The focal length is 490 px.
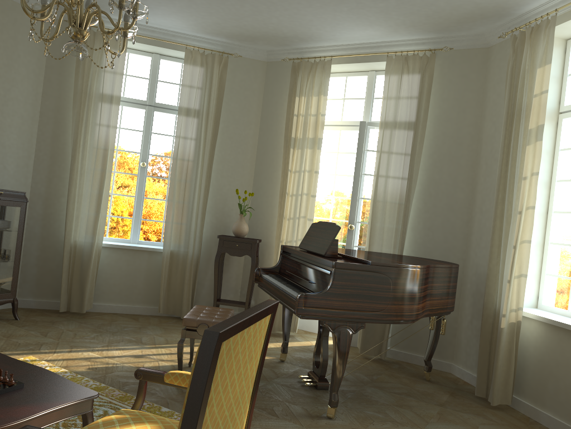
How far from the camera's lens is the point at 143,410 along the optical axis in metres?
3.38

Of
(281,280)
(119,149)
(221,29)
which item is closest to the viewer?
(281,280)

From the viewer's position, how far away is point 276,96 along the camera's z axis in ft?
21.5

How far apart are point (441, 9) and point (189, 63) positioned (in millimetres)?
3087

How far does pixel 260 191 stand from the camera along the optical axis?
21.6 ft

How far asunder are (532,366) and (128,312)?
180 inches

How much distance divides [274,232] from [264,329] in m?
4.51

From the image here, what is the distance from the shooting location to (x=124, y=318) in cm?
597

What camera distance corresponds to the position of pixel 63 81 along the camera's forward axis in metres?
6.00

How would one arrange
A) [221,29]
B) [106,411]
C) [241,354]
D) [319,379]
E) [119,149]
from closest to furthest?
1. [241,354]
2. [106,411]
3. [319,379]
4. [221,29]
5. [119,149]

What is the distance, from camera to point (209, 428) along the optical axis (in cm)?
154

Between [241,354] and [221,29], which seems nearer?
[241,354]

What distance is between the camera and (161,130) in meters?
6.63

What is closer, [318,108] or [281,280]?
[281,280]

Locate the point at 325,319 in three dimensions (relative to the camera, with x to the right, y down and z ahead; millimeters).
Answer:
(293, 758, 3583)

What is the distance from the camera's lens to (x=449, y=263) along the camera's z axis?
4676 millimetres

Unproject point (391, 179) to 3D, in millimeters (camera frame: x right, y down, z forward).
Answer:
(1185, -397, 5545)

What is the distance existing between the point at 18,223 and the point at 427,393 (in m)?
4.48

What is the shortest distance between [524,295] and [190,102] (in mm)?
4368

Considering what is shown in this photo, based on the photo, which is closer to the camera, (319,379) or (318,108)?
(319,379)

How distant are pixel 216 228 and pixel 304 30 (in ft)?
8.85

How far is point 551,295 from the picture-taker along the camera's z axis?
4.51 metres

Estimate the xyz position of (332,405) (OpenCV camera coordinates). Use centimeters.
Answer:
(34, 140, 362)
